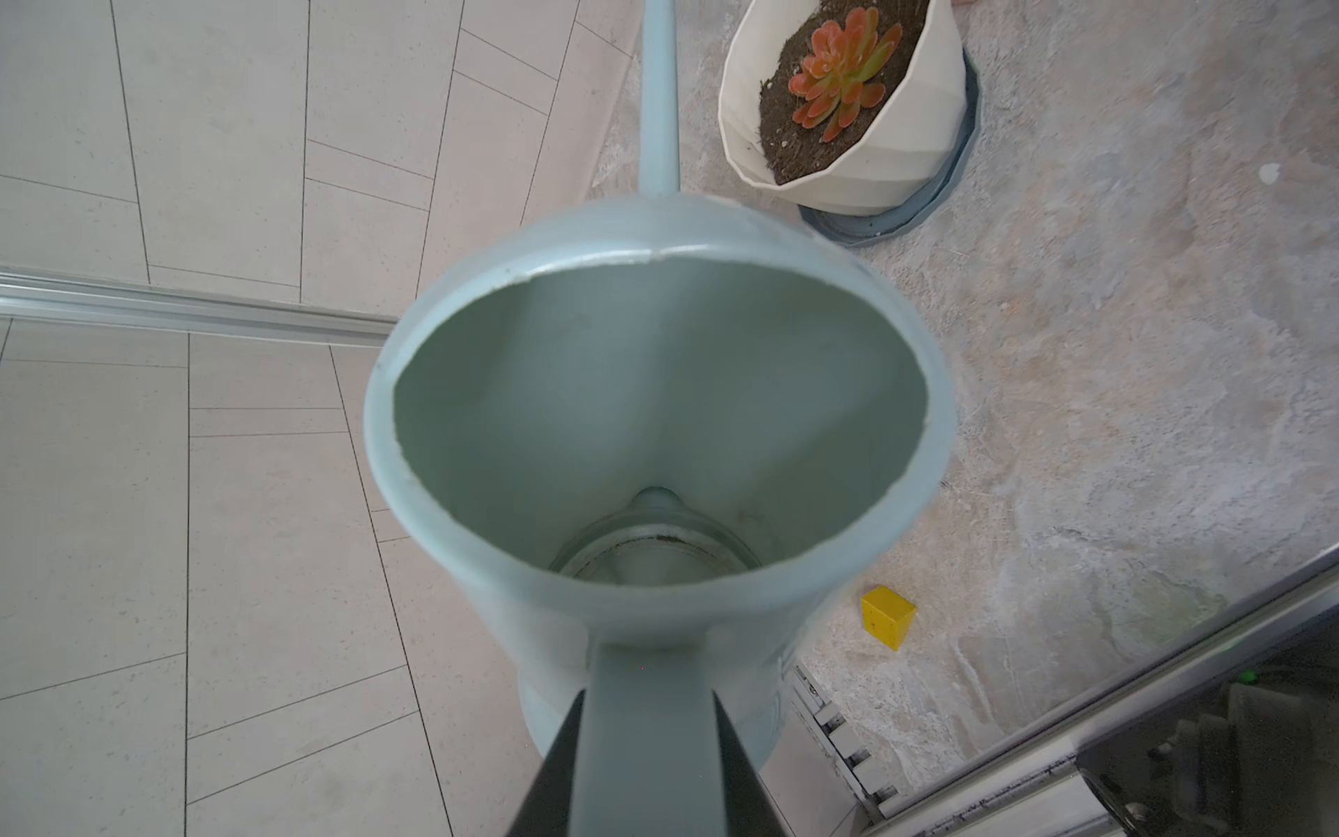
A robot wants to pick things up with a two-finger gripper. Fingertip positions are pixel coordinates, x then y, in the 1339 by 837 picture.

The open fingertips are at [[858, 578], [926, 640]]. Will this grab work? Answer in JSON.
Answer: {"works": true}

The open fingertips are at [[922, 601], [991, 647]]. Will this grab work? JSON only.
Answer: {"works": false, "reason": "misses"}

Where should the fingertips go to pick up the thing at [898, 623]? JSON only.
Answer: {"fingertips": [[857, 599], [921, 639]]}

